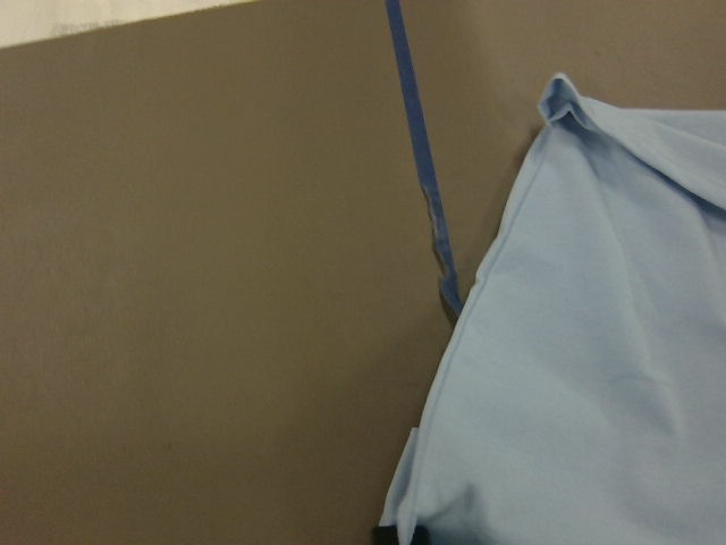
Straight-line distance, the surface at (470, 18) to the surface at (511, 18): 28 mm.
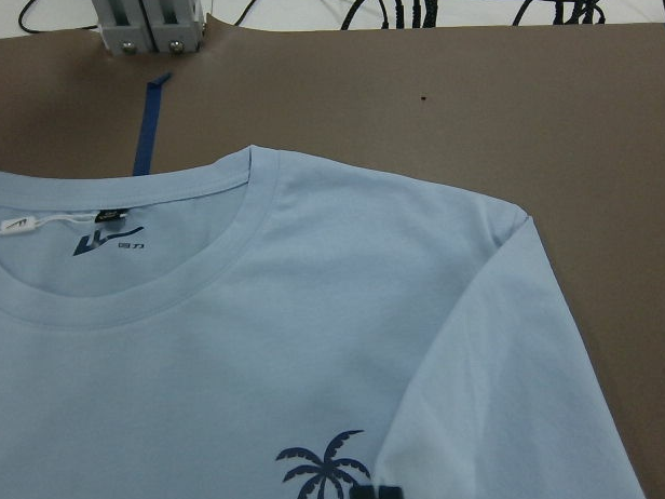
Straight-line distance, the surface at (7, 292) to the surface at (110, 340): 66 mm.
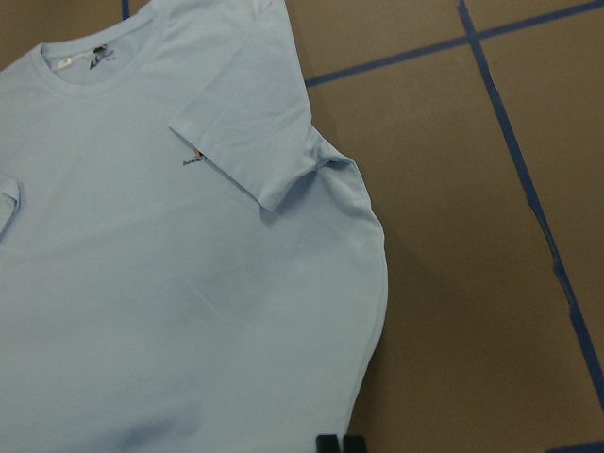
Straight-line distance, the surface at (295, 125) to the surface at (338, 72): 78 mm.
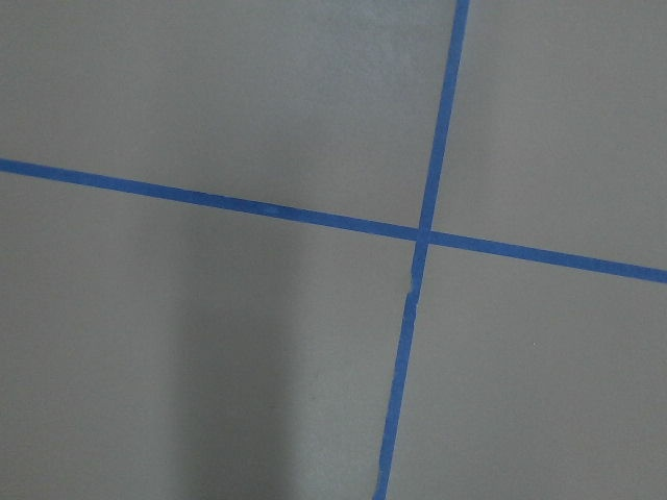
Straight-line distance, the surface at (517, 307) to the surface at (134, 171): 318 mm.
